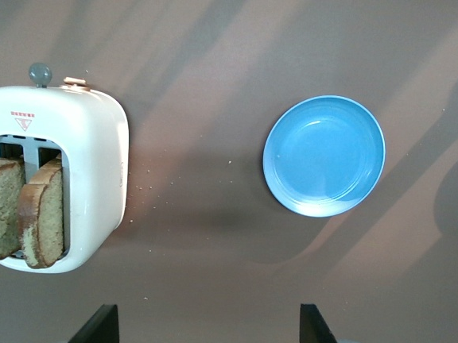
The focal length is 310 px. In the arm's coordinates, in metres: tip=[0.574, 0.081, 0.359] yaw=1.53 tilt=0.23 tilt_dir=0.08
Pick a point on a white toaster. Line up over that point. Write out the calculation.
White toaster: pixel (92, 152)
Where the gripper would land: (216, 162)
Offset right in the image ≈ -0.139 m
Offset up in the image ≈ 0.049 m
Image right, in the arm's axes = (cos(yaw), sin(yaw)) = (cos(1.53), sin(1.53)) = (0.041, 0.999)
Image up, in the arm's axes = (-sin(yaw), cos(yaw)) = (-0.999, 0.041)
Move = offset right * image right + offset up * image up = -0.139 * (0.041, 0.999) + 0.049 * (-0.999, 0.041) = (-0.055, -0.137) m
New position = tip + move = (0.574, 0.081) + (-0.055, -0.137) = (0.519, -0.056) m
Distance to move = sqrt((-0.055)^2 + (-0.137)^2) = 0.148 m
Lined up to begin with (within 0.02 m)? 0.148 >= 0.02, so no
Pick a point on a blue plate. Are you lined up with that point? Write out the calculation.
Blue plate: pixel (324, 156)
Where the gripper would land: (216, 162)
Offset right in the image ≈ 0.181 m
Offset up in the image ≈ 0.004 m
Image right, in the arm's axes = (cos(yaw), sin(yaw)) = (cos(1.53), sin(1.53)) = (0.041, 0.999)
Image up, in the arm's axes = (-sin(yaw), cos(yaw)) = (-0.999, 0.041)
Move = offset right * image right + offset up * image up = 0.181 * (0.041, 0.999) + 0.004 * (-0.999, 0.041) = (0.003, 0.181) m
New position = tip + move = (0.574, 0.081) + (0.003, 0.181) = (0.577, 0.262) m
Distance to move = sqrt(0.003^2 + 0.181^2) = 0.181 m
Lined up (within 0.02 m)? 0.181 >= 0.02, so no
